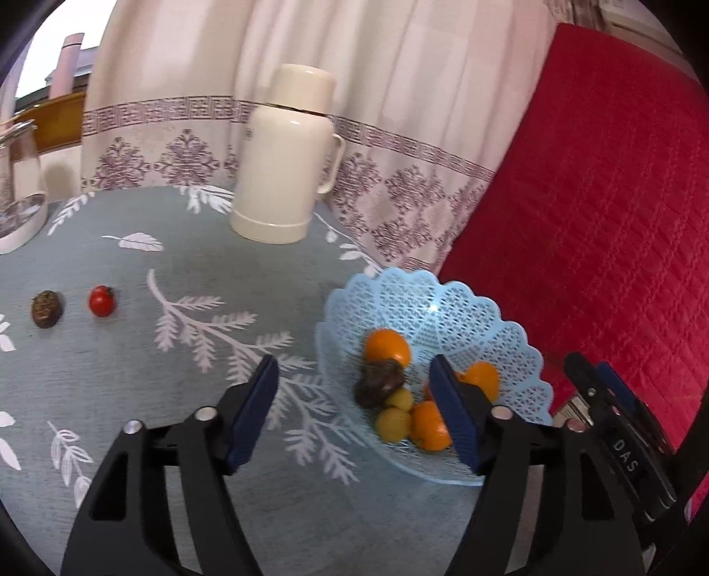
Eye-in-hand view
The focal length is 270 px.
what is distance of the point at <331, 269> to the camera
(in cm) 34.4 cm or so.
what is distance of the point at <347, 212> to the camera
(in cm) 63.2 cm or so.
what is distance of the point at <368, 205> to the camera
(in cm) 76.7 cm or so.
what is distance of the point at <241, 139> to the camera
(in cm) 47.6 cm or so.
what is distance of the point at <381, 331> to the camera
(in cm) 23.0 cm or so.
what is distance of the point at <168, 331> to the camera
(in cm) 19.5 cm or so.
What is the direct line distance between the point at <381, 331> and the point at <331, 269> in cm? Straight line: 13.9 cm.
Please report the distance between the lens and the point at <336, 325>. (in cm) 21.9 cm.
